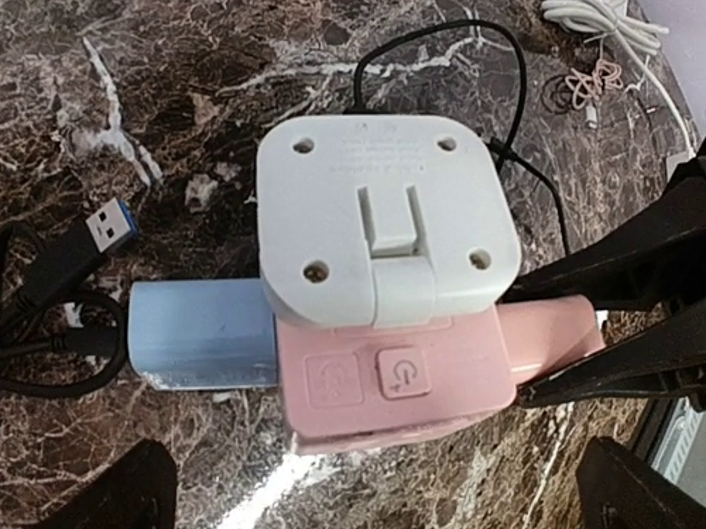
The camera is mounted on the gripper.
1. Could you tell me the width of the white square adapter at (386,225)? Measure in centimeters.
6.3 centimeters
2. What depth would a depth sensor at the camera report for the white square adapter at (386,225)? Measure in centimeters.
11.5 centimeters
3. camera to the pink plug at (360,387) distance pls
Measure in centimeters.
10.8 centimeters
